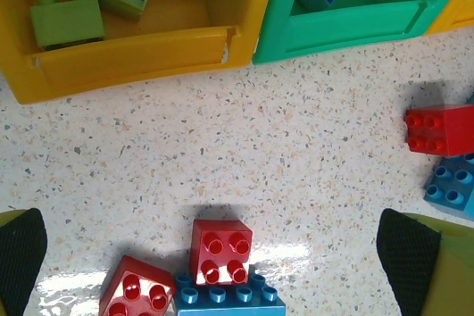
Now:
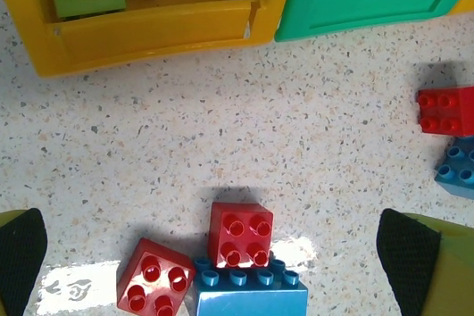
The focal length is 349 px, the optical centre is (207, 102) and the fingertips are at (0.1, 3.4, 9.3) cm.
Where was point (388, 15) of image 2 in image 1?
[365, 37]
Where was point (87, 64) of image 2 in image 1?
[67, 91]
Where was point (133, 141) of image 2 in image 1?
[115, 161]
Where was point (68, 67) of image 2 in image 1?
[48, 94]
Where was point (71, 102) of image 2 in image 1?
[54, 124]
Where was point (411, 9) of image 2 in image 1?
[387, 31]
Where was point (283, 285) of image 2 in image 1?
[261, 301]
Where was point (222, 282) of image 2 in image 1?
[201, 299]
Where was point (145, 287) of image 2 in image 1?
[126, 305]
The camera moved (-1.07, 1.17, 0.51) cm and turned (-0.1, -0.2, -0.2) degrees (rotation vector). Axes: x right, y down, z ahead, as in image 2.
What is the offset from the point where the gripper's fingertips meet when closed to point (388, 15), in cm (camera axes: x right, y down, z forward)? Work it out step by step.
Match in image 1: (365, 37)
Lens distortion: small
Without the rotation = (365, 37) rotated by (0.1, 0.2, 0.2) degrees = (367, 37)
Parallax in y = 37 - 15 = 22 px
Pixels from centre = 37 - 102 = -65 px
Depth = (focal length * move down - pixels from centre * move ahead) / parallax = (349 * 1.17 - (-65) * 0.51) / 22 = (408.33 - (-33.15)) / 22 = 441.48 / 22 = 20.1 cm
Right of the camera = (x - centre x) * depth / focal length = (388 - 207) * 20.1 / 349 = 10.4 cm
Down from the camera = (y - centre y) * depth / focal length = (15 - 102) * 20.1 / 349 = -5.0 cm
Offset = (right, down, depth) - fingertips = (10.4, -5.0, 20.1) - (0.1, 3.4, 9.3) = (10.3, -8.4, 10.8) cm
Would closing now pinch that exact spot? no
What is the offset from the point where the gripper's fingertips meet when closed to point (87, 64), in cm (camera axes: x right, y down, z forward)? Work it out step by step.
Match in image 1: (67, 91)
Lens distortion: small
Without the rotation = (67, 91) rotated by (0.1, 0.2, 0.2) degrees = (68, 90)
Parallax in y = 90 - 64 = 26 px
Pixels from centre = 90 - 102 = -12 px
Depth = (focal length * move down - pixels from centre * move ahead) / parallax = (349 * 1.17 - (-12) * 0.51) / 26 = (408.33 - (-6.12)) / 26 = 414.45 / 26 = 15.9 cm
Right of the camera = (x - centre x) * depth / focal length = (87 - 207) * 15.9 / 349 = -5.5 cm
Down from the camera = (y - centre y) * depth / focal length = (64 - 102) * 15.9 / 349 = -1.7 cm
Offset = (right, down, depth) - fingertips = (-5.5, -1.7, 15.9) - (0.1, 3.4, 9.3) = (-5.6, -5.1, 6.6) cm
Would closing now pinch that exact spot? no
